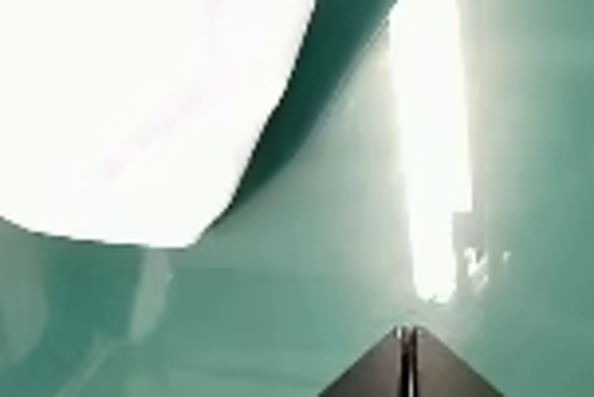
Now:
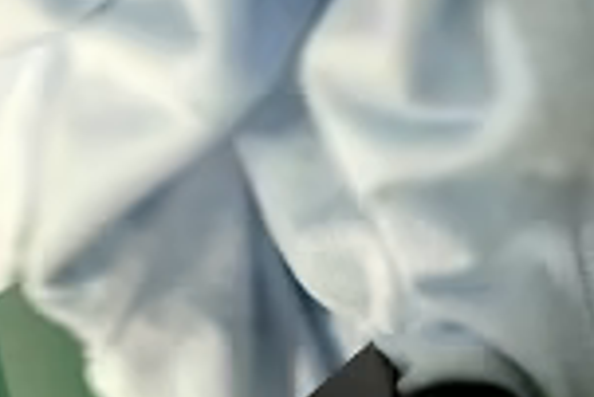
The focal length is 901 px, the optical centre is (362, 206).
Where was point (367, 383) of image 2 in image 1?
on the gripper
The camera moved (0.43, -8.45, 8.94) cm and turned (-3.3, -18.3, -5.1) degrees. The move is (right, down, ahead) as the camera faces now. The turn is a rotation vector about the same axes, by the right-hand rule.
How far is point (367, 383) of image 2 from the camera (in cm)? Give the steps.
Same point in image 1: it moves with the camera, so can't triangulate
Depth by eye ≈ 13.6 cm
